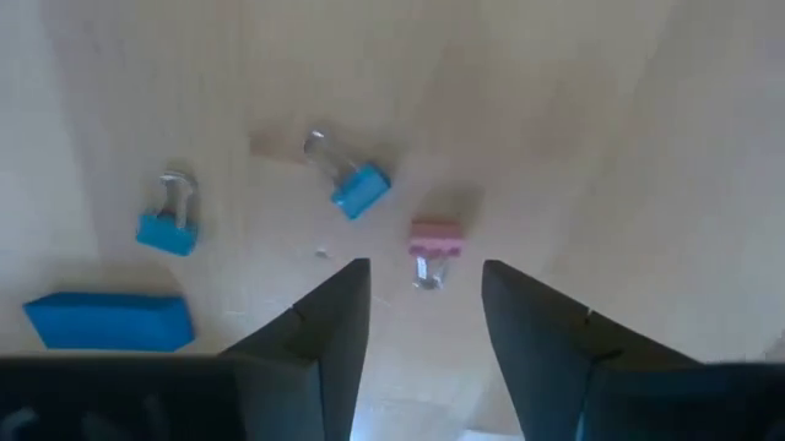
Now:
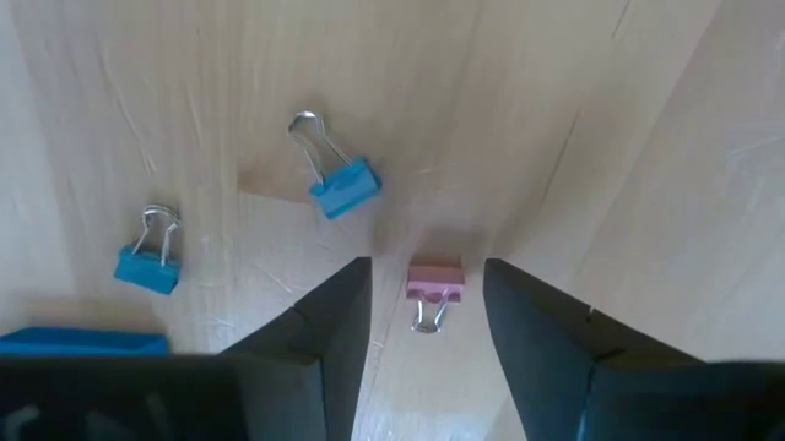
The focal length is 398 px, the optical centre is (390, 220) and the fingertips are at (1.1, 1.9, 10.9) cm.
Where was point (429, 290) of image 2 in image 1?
[430, 246]
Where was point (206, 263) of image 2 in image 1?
[221, 228]
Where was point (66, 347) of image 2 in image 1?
[93, 308]
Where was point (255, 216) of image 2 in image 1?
[267, 182]
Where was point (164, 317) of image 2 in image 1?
[182, 279]
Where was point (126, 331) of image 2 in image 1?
[147, 294]
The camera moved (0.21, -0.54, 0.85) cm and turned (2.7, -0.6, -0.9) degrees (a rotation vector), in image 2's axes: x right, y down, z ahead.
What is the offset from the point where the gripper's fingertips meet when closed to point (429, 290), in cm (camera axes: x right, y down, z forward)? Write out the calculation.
Same point in image 1: (430, 246)
Lens distortion: small
Corrected for the turn = (430, 246) rotated by (-2.7, 0.6, 0.9) degrees = (434, 266)
Disparity in y = 266 - 290 = -24 px
Pixels from centre = 266 - 220 = 46 px
Depth = (focal length * move down - pixels from centre * move ahead) / disparity = (398 * (-0.54) - 46 * 0.85) / (-24) = (-214.92 - 39.1) / (-24) = -254.02 / (-24) = 10.6 cm
Right of the camera = (x - centre x) * depth / focal length = (429 - 390) * 10.6 / 398 = 1.0 cm
Down from the camera = (y - centre y) * depth / focal length = (290 - 220) * 10.6 / 398 = 1.9 cm
From the fingertips = (right, down, depth) - fingertips = (1.0, 1.9, 10.6) - (1.1, 1.9, 10.9) = (-0.1, 0.0, -0.3) cm
Would the fingertips close on that exact spot? yes
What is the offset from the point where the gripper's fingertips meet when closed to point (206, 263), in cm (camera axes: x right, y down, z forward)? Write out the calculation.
Same point in image 1: (221, 228)
Lens distortion: small
Corrected for the turn = (221, 228) rotated by (-2.7, 0.6, 0.9) degrees = (225, 244)
Disparity in x = 225 - 206 = 19 px
Pixels from centre = 225 - 390 = -165 px
Depth = (focal length * move right - pixels from centre * move ahead) / disparity = (398 * 0.21 - (-165) * 0.85) / 19 = (83.58 - (-140.25)) / 19 = 223.83 / 19 = 11.8 cm
Right of the camera = (x - centre x) * depth / focal length = (206 - 390) * 11.8 / 398 = -5.5 cm
Down from the camera = (y - centre y) * depth / focal length = (263 - 220) * 11.8 / 398 = 1.3 cm
From the fingertips = (right, down, depth) - fingertips = (-5.5, 1.3, 11.8) - (1.1, 1.9, 10.9) = (-6.6, -0.6, 0.9) cm
Would the fingertips close on that exact spot? no
